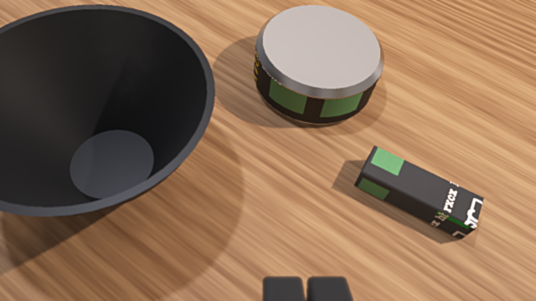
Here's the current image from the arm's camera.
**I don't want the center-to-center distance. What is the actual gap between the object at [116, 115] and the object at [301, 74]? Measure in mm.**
53 millimetres.

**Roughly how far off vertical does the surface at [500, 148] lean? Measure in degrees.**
90°.

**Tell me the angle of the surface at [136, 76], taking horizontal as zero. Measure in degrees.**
61°.

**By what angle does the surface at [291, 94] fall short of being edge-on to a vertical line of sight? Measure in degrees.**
1°.

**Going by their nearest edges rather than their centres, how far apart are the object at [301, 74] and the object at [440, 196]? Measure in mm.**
30 millimetres.

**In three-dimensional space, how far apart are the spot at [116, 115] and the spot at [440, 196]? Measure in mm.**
197 millimetres.

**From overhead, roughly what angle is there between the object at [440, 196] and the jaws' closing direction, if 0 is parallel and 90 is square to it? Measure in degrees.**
29°.

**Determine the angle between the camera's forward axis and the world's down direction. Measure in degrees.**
33°.

